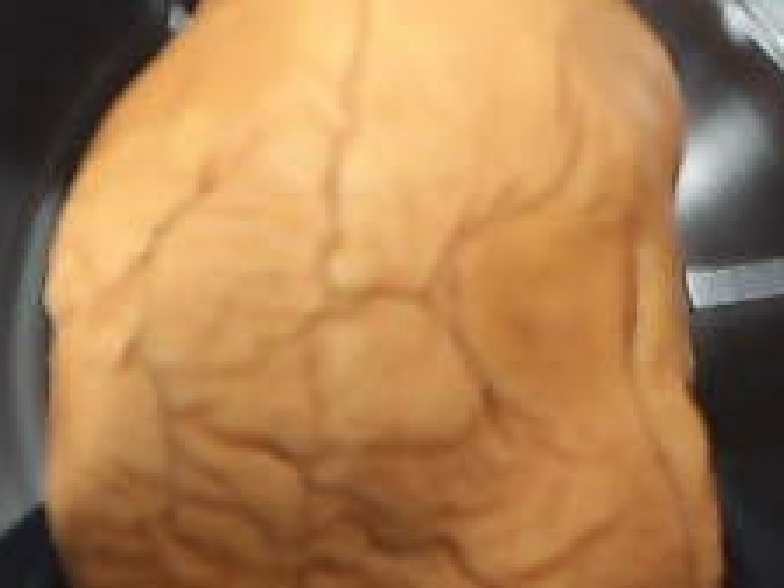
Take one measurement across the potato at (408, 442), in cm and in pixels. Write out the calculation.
Physical size ~ 4.7 cm
Edge pixels: (47, 442), (708, 442)
Apparent size = 708 - 47 = 661 px
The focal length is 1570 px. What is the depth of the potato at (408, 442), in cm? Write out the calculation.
Depth = focal length * physical size / apparent size = 1570 * 4.7 / 661 = 11.2 cm
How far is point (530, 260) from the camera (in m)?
0.11
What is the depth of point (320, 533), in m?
0.10
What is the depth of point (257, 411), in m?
0.11
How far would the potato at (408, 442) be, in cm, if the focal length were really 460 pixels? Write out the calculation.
Depth = focal length * physical size / apparent size = 460 * 4.7 / 661 = 3.3 cm
